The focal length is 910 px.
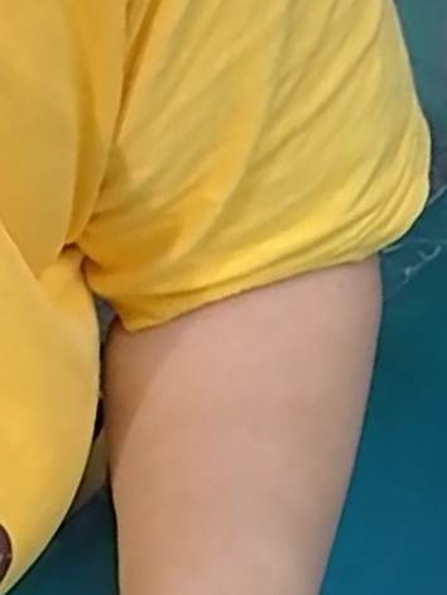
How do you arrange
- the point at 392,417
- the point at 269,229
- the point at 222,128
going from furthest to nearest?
the point at 392,417, the point at 269,229, the point at 222,128

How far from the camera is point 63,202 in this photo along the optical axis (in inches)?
8.13

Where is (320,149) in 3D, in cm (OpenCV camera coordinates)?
(2.5, -3.7, 23.9)

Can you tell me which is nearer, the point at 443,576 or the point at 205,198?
the point at 205,198

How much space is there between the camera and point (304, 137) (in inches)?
9.22

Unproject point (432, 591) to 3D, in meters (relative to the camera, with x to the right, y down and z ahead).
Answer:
(0.071, 0.099, 0.295)

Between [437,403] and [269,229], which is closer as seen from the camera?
[269,229]

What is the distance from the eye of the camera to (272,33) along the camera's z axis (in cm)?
20.4

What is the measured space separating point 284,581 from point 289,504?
0.022 meters

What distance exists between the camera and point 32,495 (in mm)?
231

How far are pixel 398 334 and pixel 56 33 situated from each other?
23.1 cm

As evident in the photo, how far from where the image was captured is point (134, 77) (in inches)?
7.52

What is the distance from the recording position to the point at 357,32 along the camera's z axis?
0.233 meters

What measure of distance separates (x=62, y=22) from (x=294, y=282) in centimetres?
11.7

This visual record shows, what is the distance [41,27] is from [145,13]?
2.3cm

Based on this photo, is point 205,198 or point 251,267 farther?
point 251,267

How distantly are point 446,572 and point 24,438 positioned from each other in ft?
0.521

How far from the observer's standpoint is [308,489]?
242 millimetres

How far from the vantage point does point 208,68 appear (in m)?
0.199

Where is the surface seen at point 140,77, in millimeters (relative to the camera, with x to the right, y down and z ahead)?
(-16, -43, 192)

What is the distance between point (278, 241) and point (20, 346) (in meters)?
0.082

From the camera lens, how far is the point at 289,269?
0.263 metres

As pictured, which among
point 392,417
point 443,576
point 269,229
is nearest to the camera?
point 269,229
